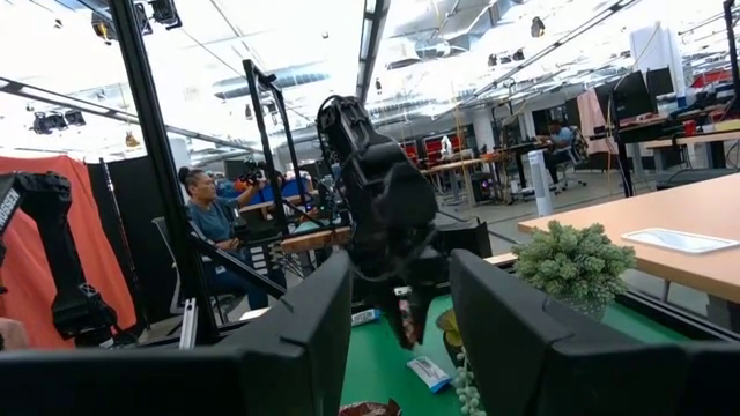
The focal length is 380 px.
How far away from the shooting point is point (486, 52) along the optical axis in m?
5.370

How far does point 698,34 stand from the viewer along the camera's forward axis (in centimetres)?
440.8

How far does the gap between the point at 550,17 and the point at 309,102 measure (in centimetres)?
354.8

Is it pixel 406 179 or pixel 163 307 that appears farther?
pixel 163 307

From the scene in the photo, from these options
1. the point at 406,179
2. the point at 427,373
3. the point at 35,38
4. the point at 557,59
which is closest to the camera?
the point at 406,179

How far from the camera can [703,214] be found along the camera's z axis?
85.6 centimetres

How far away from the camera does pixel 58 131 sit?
406.3 centimetres

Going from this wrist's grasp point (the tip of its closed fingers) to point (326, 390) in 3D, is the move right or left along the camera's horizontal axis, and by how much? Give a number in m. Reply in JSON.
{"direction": "left", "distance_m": 0.018}

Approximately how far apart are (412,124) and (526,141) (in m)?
1.649

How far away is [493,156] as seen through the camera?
5418 mm

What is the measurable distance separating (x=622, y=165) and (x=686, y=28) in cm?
238.5

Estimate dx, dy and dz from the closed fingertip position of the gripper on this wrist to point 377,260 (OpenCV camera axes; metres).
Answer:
(0.002, 0.046, 0.351)

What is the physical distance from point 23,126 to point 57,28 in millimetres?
1279

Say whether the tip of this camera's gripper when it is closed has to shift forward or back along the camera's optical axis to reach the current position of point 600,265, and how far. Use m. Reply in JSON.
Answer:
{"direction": "forward", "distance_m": 0.380}

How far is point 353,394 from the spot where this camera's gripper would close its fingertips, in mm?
448

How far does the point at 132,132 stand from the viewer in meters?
4.616

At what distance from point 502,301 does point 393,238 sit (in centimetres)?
36.8

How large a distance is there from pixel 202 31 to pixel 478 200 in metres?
4.189

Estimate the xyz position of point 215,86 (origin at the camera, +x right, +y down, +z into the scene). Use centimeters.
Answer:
(-202.5, -162.1, 499.6)

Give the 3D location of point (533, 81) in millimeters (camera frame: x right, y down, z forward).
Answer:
(2395, -1821, 5401)

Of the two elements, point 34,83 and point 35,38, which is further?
point 34,83

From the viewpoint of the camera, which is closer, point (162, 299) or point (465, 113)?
point (162, 299)

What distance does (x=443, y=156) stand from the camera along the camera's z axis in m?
5.580

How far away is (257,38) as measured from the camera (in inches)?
171.62

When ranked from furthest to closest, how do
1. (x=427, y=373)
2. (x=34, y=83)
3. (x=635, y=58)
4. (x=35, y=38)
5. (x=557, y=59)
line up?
(x=557, y=59) → (x=635, y=58) → (x=34, y=83) → (x=35, y=38) → (x=427, y=373)

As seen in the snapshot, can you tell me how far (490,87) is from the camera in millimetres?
5467

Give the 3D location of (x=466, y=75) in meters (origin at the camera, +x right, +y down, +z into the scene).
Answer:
(1.435, -1.914, 5.444)
